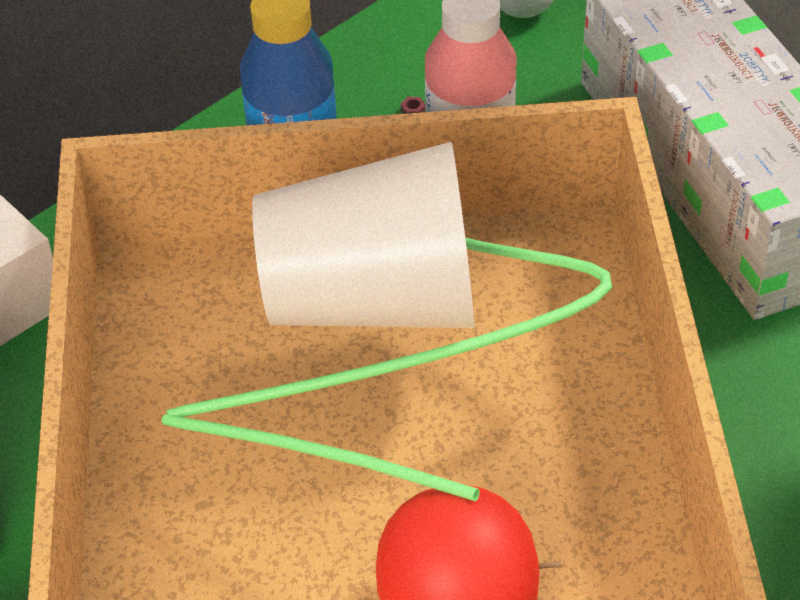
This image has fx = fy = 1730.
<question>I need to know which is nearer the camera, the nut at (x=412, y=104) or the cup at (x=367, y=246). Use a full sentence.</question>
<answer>Of the nut at (x=412, y=104) and the cup at (x=367, y=246), the lower depth value goes to the cup.</answer>
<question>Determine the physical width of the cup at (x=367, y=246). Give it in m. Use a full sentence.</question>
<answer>The physical width of the cup at (x=367, y=246) comes out to 0.096 meters.</answer>
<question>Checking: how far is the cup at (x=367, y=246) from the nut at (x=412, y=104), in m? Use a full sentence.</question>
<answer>distance from the cup at (x=367, y=246) to the nut at (x=412, y=104) is roughly 0.252 meters</answer>
